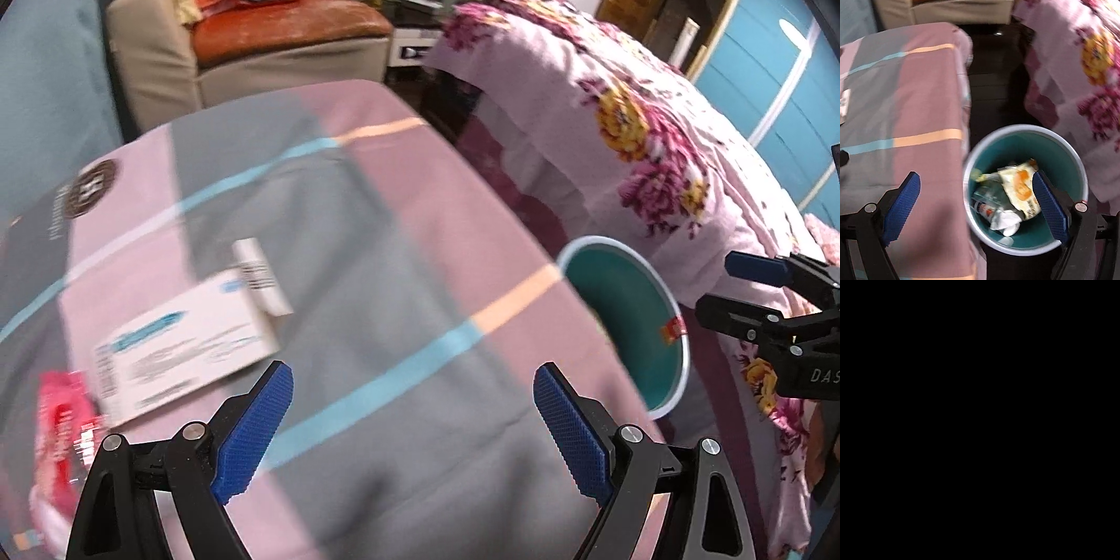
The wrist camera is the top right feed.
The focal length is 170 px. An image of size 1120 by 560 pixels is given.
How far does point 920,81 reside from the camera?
27.7cm

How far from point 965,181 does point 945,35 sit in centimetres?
32.1

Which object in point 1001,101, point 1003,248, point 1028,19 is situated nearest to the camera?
point 1003,248

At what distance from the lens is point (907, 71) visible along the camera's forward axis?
28.6cm

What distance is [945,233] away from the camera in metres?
0.191

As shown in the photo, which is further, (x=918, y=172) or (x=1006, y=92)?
(x=1006, y=92)

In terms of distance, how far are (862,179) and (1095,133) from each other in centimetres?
42.5

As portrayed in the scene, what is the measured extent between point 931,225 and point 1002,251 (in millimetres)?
122

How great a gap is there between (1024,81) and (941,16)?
0.670m

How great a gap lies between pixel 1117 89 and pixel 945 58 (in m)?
0.342

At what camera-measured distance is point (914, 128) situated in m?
0.243

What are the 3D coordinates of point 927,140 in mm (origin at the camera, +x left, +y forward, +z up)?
(76, 236, -2)

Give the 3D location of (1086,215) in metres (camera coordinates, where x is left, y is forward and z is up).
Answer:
(-0.052, 0.066, -0.038)

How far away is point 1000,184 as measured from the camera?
0.354 m

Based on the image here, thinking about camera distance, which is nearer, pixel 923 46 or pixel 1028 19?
pixel 923 46

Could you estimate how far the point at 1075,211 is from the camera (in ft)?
0.232

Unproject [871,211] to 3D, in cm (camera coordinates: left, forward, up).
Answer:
(5.4, 6.8, -3.7)

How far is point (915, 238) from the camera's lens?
0.184 m

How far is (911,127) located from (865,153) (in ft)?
0.295

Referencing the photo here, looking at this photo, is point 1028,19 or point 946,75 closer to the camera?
point 946,75

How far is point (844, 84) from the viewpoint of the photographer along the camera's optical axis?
0.277m

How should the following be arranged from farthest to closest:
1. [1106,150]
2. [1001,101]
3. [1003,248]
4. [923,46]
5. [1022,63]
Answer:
1. [1022,63]
2. [1001,101]
3. [923,46]
4. [1106,150]
5. [1003,248]

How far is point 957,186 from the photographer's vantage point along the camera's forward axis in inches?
8.51
